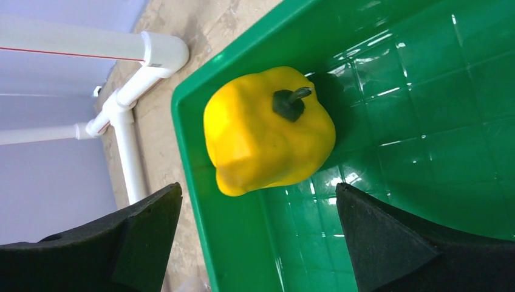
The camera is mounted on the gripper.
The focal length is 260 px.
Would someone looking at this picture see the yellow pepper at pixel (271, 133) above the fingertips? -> yes
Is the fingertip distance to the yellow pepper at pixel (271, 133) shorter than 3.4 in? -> yes
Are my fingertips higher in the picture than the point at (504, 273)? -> yes
